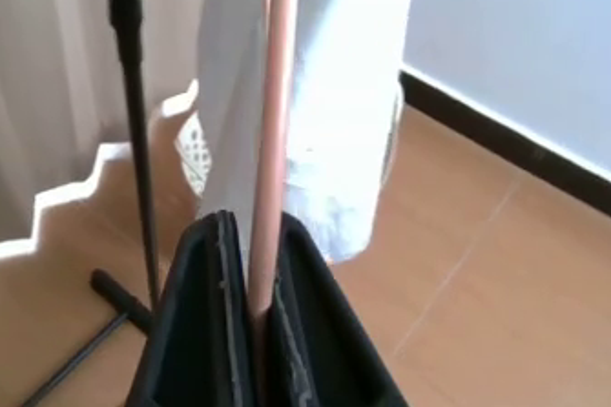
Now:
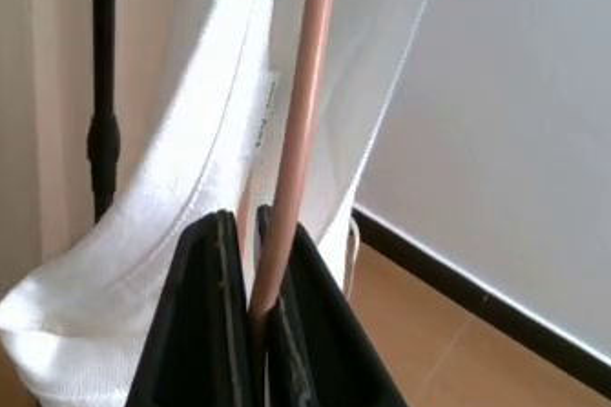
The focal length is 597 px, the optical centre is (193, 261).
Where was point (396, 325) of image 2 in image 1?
[441, 186]
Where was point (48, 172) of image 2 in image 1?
[73, 54]
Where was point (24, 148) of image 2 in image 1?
[46, 30]
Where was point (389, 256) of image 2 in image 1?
[436, 117]
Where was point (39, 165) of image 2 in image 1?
[63, 47]
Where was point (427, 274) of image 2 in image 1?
[474, 131]
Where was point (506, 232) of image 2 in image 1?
[560, 78]
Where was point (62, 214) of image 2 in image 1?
[93, 97]
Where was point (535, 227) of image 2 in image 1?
[592, 69]
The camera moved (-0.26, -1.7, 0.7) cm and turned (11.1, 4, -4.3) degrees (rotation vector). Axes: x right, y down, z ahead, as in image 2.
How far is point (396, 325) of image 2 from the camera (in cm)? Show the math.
Same point in image 1: (441, 186)
Lens distortion: small
With the camera's turn undone = (441, 186) rotated by (-11.1, -4, 4.3) degrees = (393, 319)
Disparity in y = 319 - 325 = -6 px, too small to triangulate
Depth by eye: about 154.2 cm
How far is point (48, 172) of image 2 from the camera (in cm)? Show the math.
Same point in image 1: (73, 54)
Lens distortion: small
With the camera's turn undone = (73, 54) rotated by (-11.1, -4, 4.3) degrees = (47, 165)
Disparity in y = 165 - 172 = -7 px, too small to triangulate
Depth by eye: about 118.2 cm
